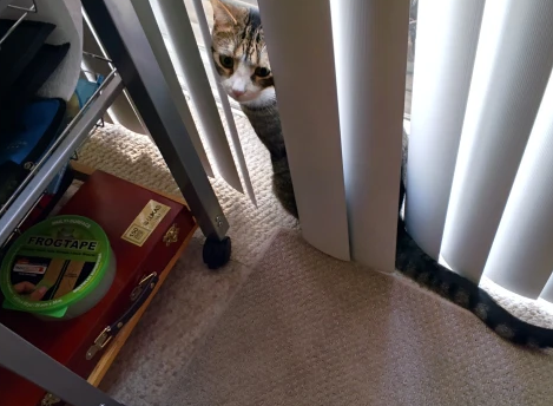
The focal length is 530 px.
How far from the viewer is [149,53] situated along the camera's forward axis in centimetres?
72

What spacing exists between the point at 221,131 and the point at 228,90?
15cm

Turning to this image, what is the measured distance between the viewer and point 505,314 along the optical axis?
88 centimetres

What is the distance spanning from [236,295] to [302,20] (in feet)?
1.93

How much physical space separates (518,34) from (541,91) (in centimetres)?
7

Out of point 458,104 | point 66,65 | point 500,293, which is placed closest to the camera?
point 458,104

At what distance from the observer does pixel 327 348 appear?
0.94m

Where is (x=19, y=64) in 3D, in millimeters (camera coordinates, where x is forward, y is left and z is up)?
(695, 317, 172)

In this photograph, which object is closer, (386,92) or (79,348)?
(386,92)

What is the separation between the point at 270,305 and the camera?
1007 millimetres

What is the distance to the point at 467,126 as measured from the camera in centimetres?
68

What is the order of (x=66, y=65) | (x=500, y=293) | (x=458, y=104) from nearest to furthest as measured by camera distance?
(x=458, y=104), (x=66, y=65), (x=500, y=293)

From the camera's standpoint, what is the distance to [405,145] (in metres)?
0.88

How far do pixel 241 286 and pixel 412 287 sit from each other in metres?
0.33

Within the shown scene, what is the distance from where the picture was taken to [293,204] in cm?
106

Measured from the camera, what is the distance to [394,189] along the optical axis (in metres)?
0.78

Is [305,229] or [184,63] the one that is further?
[305,229]

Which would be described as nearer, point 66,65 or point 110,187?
point 66,65

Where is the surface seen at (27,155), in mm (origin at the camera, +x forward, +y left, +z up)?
(732, 325, 62)

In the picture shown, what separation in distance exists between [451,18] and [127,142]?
0.90 meters

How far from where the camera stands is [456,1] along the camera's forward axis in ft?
1.71

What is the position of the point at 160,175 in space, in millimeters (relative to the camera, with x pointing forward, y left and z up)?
(1216, 255, 61)

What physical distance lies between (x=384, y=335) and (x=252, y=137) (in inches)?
21.8
